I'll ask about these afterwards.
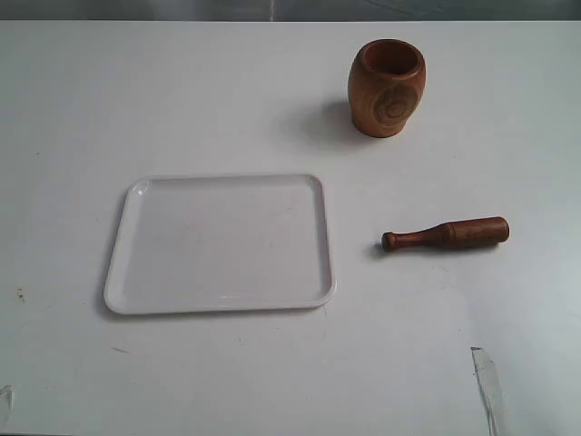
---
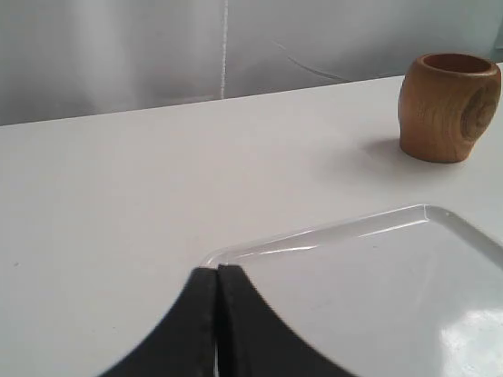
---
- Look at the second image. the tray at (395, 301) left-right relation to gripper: right
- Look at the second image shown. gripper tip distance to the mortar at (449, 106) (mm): 416
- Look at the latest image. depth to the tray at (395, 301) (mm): 327
